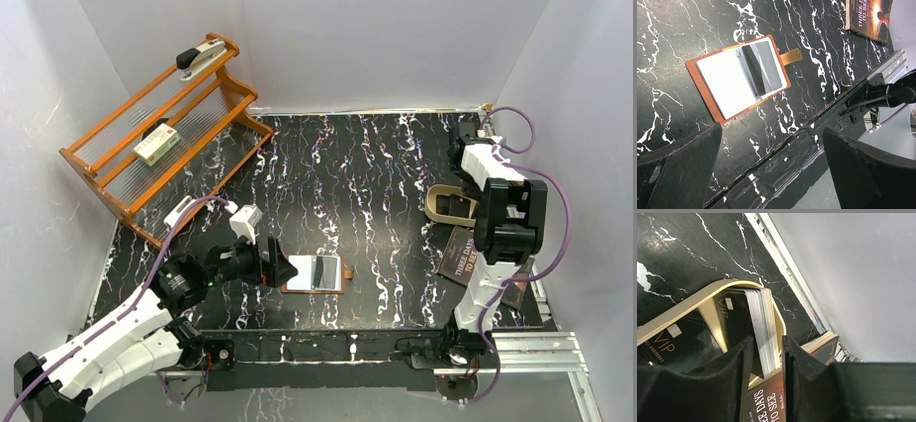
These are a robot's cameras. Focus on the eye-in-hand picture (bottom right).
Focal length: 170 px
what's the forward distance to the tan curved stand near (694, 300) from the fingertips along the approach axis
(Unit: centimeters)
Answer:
2.2
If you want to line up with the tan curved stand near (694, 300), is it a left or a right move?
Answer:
left
